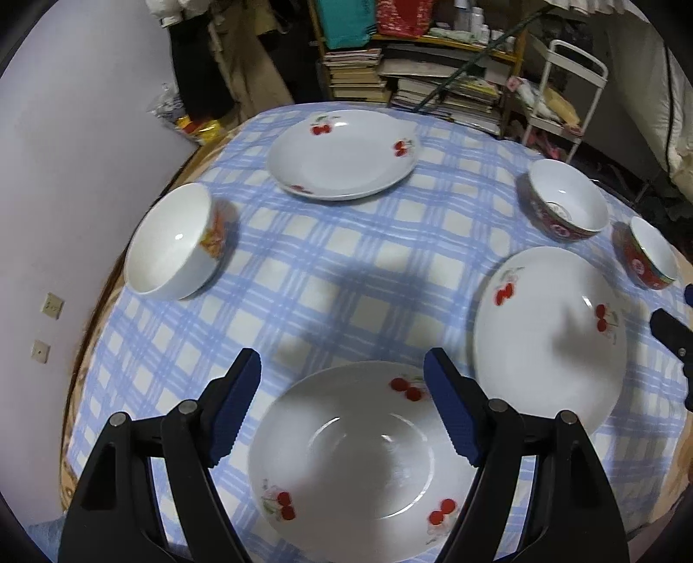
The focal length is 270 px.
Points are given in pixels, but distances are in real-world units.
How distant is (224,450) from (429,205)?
0.271 meters

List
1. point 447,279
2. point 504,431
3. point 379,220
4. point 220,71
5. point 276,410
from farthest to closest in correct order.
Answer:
point 220,71
point 379,220
point 447,279
point 276,410
point 504,431

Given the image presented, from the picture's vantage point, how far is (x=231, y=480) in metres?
0.180

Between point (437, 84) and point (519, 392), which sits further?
point (437, 84)

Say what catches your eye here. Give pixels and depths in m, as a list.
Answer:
- deep cherry plate (364,468): 0.176 m
- blue-checked tablecloth (329,277): 0.245 m

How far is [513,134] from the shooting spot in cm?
76.0

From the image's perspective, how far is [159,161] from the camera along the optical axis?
84.6 centimetres

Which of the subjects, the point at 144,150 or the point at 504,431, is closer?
the point at 504,431

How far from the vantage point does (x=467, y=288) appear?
222mm

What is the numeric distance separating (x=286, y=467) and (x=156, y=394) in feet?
0.530

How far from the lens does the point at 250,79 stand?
0.735 meters

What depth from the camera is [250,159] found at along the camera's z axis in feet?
1.134

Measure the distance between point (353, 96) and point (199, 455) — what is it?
108.4cm

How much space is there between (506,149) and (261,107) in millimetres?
936

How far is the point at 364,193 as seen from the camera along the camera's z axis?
25.9 centimetres

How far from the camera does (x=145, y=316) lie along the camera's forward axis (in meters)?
0.265

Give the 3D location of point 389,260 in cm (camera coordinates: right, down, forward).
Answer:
(4.2, -2.0, 24.3)

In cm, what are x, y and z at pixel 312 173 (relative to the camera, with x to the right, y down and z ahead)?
(-3.8, -13.5, 31.2)
